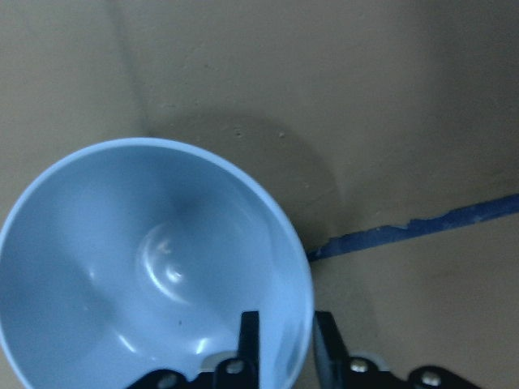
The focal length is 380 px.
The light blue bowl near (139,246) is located 9cm from the end effector's fingertips.
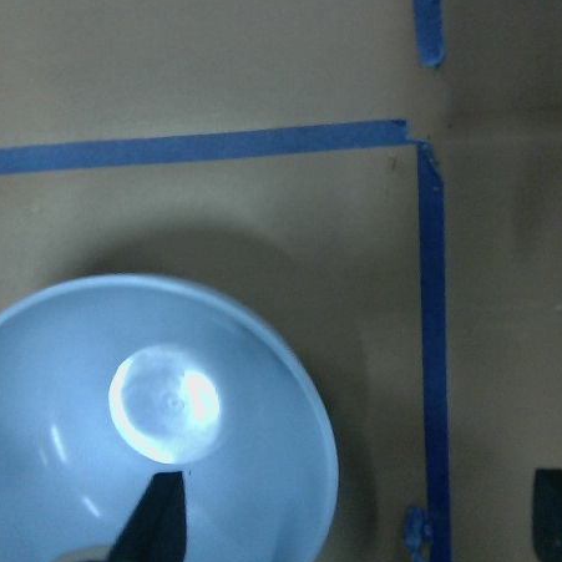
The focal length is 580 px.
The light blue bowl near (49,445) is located 14cm from the end effector's fingertips.
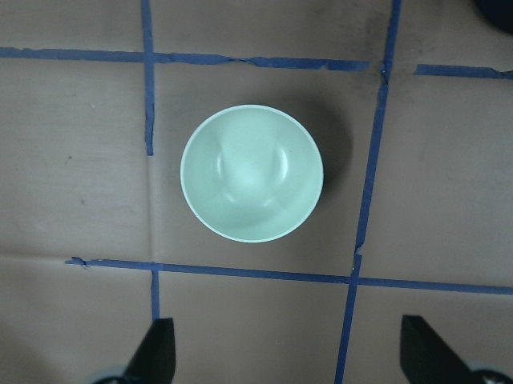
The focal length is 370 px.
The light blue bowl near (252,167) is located 25cm from the end effector's fingertips.
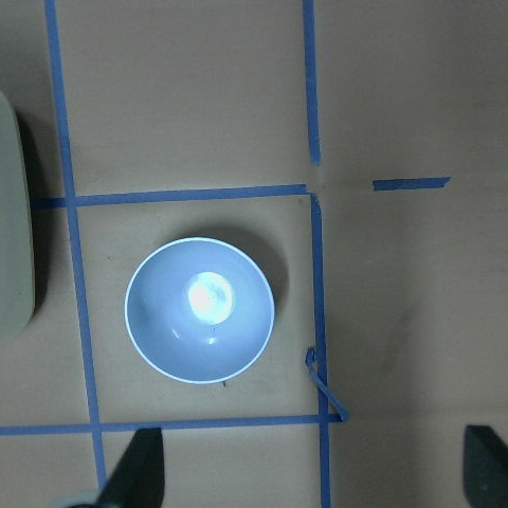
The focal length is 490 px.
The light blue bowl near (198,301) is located 34cm from the end effector's fingertips.
